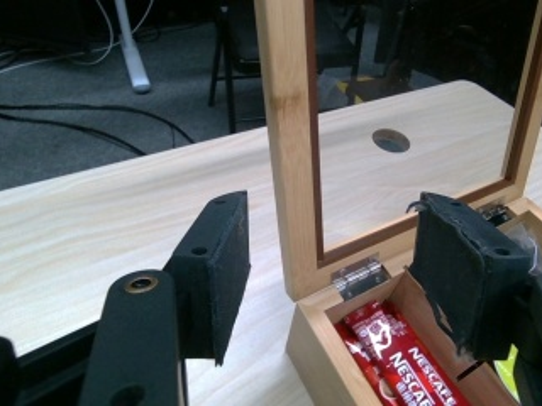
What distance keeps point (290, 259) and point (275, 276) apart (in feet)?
0.369

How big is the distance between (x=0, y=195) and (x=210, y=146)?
203mm

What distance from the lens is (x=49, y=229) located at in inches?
13.36

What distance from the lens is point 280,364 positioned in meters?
0.268

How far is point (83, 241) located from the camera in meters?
0.333

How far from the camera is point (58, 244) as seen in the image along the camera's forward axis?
1.079 ft

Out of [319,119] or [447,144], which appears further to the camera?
[447,144]

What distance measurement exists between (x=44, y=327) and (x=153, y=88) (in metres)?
1.519

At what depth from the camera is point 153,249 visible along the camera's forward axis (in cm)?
33.0

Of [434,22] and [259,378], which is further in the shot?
[259,378]

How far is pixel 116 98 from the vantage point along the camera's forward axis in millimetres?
1562

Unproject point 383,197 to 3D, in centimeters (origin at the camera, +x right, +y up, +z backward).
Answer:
(7.3, 0.4, -23.3)

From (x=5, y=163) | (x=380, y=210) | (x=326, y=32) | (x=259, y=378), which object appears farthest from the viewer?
(x=5, y=163)

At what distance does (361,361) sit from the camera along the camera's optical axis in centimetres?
22.7

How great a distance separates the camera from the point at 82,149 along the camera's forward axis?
133.7 cm

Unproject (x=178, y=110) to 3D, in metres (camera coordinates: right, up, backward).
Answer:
(-0.374, 0.378, -1.546)

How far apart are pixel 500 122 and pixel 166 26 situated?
2169mm
